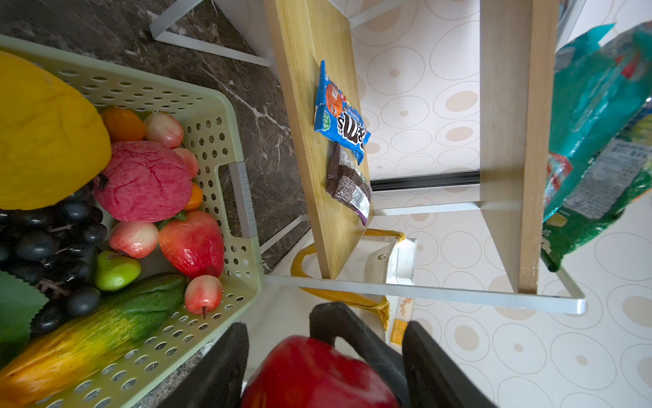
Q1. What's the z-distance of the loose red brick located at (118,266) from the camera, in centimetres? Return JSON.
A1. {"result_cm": null}

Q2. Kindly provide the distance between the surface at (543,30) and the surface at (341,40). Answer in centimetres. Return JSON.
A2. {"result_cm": 23.3}

